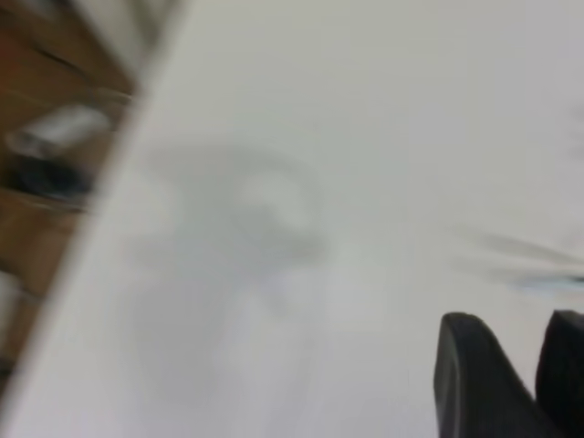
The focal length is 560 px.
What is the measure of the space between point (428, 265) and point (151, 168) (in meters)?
0.251

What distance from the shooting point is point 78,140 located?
4.374ft

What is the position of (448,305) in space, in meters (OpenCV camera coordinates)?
(0.130, 0.069, 0.487)

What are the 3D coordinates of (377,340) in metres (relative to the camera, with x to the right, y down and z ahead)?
(0.068, 0.099, 0.482)

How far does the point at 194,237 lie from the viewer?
471 millimetres

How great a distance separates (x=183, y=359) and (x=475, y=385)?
1.326 feet

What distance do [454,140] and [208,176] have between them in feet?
0.707

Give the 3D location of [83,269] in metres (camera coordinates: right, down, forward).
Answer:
(-0.177, 0.037, 0.464)

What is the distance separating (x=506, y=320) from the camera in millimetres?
491

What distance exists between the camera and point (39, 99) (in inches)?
55.82

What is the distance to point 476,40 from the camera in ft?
1.614

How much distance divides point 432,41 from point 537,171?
14.6 centimetres

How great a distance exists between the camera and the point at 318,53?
48.3cm

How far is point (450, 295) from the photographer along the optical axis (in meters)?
0.487

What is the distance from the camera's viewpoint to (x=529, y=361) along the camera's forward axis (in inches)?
19.37

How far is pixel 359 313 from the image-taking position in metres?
0.481

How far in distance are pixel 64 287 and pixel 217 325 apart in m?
0.129

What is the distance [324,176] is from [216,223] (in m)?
0.100
